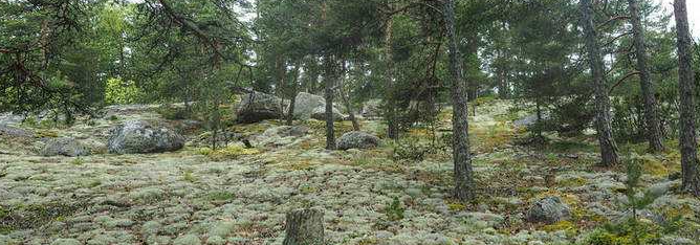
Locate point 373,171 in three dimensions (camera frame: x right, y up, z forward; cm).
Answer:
(73, -146, 1084)

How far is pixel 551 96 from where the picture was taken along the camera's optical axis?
1447cm

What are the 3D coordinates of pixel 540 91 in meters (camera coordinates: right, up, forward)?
(7.90, 1.28, 14.38)

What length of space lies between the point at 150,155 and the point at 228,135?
546 centimetres

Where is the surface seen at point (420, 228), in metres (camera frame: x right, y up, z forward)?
(1.19, -1.77, 5.99)

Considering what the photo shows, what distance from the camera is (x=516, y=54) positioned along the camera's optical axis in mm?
18978

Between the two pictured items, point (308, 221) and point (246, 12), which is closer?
point (308, 221)

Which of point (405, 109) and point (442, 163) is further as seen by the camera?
point (442, 163)

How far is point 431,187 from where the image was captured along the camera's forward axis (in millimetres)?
8760

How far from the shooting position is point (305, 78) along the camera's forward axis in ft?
86.1

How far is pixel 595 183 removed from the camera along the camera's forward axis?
809 centimetres

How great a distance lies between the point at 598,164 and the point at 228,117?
22.2 meters

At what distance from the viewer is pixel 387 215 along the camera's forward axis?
6887mm

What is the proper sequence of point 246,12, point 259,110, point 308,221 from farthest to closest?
1. point 246,12
2. point 259,110
3. point 308,221

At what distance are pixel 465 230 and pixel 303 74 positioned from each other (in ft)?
73.6

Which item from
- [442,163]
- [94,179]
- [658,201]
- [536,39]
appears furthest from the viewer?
[536,39]

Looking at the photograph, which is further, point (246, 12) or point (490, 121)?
point (246, 12)

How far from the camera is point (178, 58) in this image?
6934mm

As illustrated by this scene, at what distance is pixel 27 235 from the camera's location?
6.06m

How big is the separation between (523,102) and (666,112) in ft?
16.2

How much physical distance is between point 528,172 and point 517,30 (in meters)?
7.95

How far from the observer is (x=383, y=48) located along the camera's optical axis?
1611 cm

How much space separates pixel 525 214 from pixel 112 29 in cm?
3771
